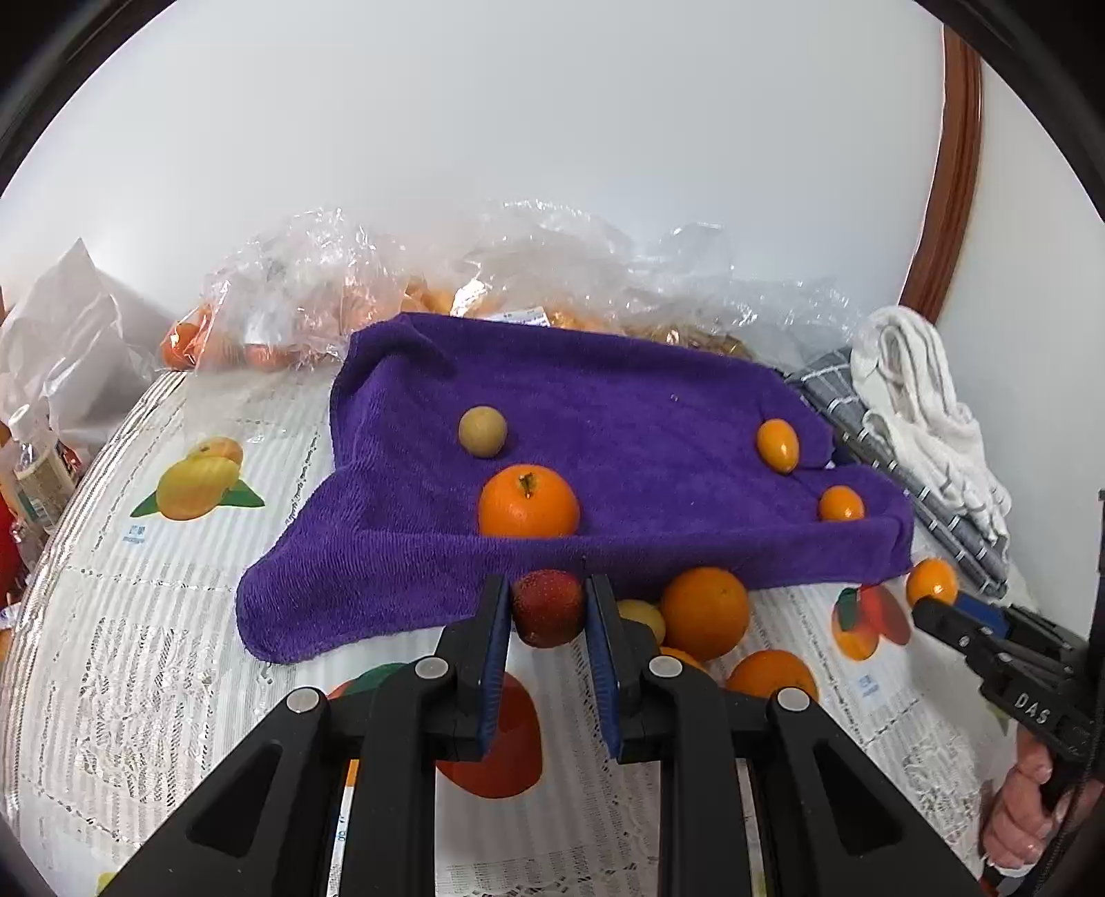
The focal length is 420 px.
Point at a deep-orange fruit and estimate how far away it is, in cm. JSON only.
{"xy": [761, 674], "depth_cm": 13.0}
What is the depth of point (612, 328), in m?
0.348
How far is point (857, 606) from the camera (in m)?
0.195
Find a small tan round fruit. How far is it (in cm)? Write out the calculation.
Location: (481, 431)
Endpoints: (482, 406), (482, 457)
Apparent size = 457 - 406 = 51 px
Physical size ≈ 2.7 cm
Distance from the camera = focal length * physical size / apparent size = 420 * 2.7 / 51 = 22.2 cm
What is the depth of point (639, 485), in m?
0.235
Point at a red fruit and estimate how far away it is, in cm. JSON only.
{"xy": [546, 599], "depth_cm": 10.7}
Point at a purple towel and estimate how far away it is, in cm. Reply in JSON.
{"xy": [650, 431], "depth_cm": 28.1}
